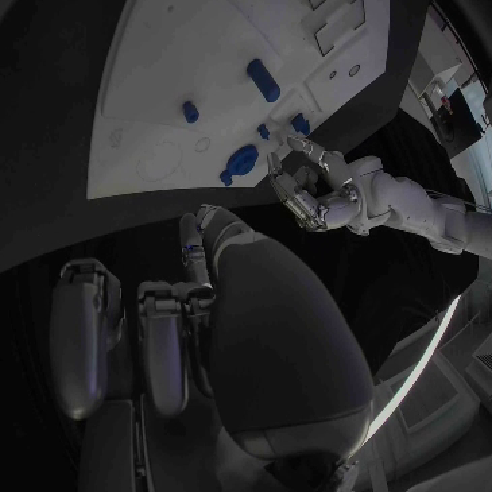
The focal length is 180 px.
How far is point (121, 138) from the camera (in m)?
0.147
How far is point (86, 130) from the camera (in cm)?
11.8
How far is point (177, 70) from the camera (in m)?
0.108
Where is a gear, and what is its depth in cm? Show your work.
Location: (241, 163)
Opposite edges: (221, 177), (257, 151)
Size in the image = sqrt((257 - 221)^2 + (177 - 151)^2) = 44 px
Physical size ≈ 7.5 cm
Distance from the camera = focal length * physical size / size in the image = 180 * 7.5 / 44 = 30.7 cm
